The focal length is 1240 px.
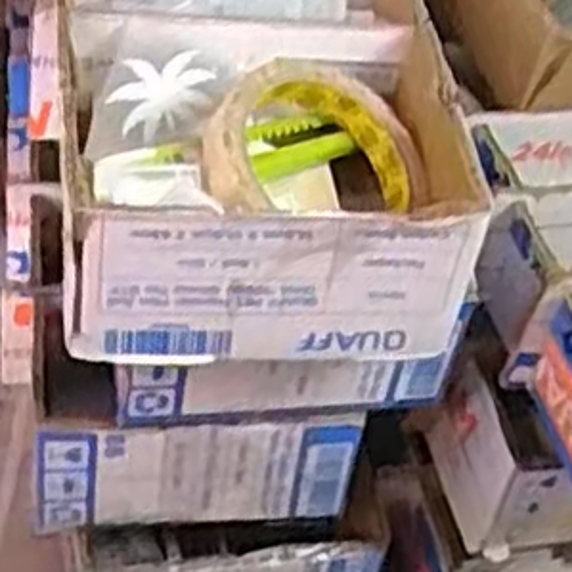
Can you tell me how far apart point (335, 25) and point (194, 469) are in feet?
0.70

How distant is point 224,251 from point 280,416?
14.2 centimetres

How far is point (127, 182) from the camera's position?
1.569 ft

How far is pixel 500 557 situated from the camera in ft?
2.04

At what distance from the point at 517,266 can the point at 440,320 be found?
0.12m

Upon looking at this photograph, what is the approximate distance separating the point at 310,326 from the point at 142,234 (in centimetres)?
8.2

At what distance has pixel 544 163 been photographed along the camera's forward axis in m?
0.63

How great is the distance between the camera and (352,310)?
0.47 meters

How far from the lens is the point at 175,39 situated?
1.707ft

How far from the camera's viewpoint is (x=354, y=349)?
19.23 inches

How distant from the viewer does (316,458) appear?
0.59 meters

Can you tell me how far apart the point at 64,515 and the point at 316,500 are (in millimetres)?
121

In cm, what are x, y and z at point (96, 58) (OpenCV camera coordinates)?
(-8.2, -9.9, 52.9)

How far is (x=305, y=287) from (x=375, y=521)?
0.22 meters

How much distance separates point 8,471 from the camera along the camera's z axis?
27.59 inches

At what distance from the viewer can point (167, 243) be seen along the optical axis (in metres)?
0.43

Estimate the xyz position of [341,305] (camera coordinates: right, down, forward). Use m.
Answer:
(0.021, 0.007, 0.470)

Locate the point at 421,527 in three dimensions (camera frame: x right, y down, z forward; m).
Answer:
(0.071, 0.126, 0.667)
